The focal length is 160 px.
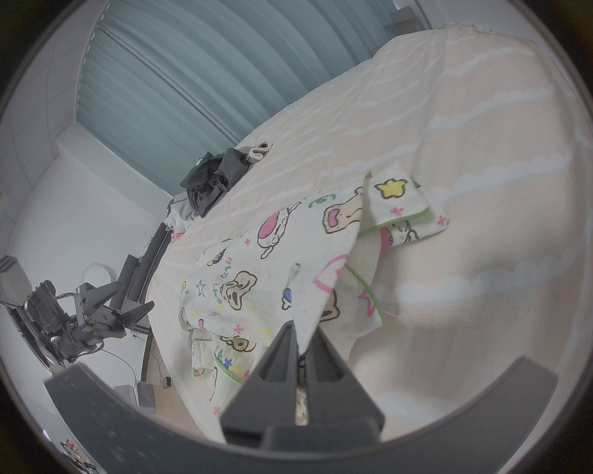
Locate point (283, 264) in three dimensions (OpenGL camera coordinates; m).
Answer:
(-0.009, -0.020, -0.116)

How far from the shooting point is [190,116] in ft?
3.724

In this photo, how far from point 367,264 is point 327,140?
0.867 feet

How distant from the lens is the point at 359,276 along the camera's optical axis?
9.5 centimetres

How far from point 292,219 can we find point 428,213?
4.13 inches

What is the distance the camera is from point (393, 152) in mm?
152

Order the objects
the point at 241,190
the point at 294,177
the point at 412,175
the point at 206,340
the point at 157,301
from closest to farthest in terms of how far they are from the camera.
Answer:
the point at 412,175
the point at 206,340
the point at 294,177
the point at 241,190
the point at 157,301

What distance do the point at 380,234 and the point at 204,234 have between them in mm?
498

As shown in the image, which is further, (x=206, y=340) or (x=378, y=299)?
(x=206, y=340)

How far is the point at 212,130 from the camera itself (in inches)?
50.53

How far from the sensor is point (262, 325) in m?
0.104

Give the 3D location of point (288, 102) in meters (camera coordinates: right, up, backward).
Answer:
(-0.062, 1.107, -1.073)

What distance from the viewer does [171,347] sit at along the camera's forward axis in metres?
0.273

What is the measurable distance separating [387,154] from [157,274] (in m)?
1.219

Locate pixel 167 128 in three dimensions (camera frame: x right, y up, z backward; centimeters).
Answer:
(-138.1, 117.0, -121.0)

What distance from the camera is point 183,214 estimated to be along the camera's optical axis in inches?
25.64

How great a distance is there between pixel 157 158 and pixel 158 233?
1.062 metres

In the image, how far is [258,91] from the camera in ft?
3.274

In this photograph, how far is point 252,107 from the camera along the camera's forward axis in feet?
3.686

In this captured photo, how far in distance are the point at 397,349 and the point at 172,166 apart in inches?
99.79

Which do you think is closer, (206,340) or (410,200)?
(410,200)

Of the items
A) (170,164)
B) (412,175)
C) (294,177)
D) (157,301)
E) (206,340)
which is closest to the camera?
(412,175)

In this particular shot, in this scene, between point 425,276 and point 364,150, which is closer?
point 425,276
